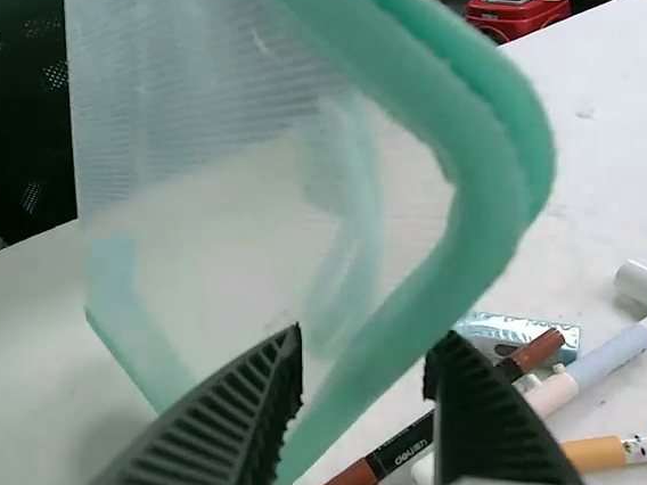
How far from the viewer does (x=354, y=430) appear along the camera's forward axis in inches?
9.35

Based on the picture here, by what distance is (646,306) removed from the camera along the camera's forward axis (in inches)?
9.86

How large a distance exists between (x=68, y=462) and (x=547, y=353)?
0.786ft

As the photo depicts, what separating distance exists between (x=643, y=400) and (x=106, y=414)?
263 millimetres

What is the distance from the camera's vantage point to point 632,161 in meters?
0.34

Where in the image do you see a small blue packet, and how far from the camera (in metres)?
[523,333], 0.239 metres

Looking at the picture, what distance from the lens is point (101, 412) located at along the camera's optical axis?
11.25 inches

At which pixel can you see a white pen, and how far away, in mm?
(603, 359), 221 mm

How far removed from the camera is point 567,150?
1.200ft

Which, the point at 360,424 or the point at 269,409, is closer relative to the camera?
the point at 269,409

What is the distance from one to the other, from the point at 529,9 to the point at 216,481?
149.2cm

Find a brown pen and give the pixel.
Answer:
(400, 450)

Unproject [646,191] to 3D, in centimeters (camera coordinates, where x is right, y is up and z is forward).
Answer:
(19.8, 3.1, 31.3)

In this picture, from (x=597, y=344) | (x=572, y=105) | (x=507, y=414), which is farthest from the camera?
(x=572, y=105)

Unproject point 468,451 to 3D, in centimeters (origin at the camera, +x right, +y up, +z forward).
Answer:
(2.5, -3.6, 9.0)

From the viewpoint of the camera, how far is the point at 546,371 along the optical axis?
22.7 centimetres

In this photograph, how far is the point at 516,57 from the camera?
19.88 inches

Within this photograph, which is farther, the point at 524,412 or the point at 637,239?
the point at 637,239

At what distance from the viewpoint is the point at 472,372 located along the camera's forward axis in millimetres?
110

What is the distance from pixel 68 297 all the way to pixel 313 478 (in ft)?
0.81
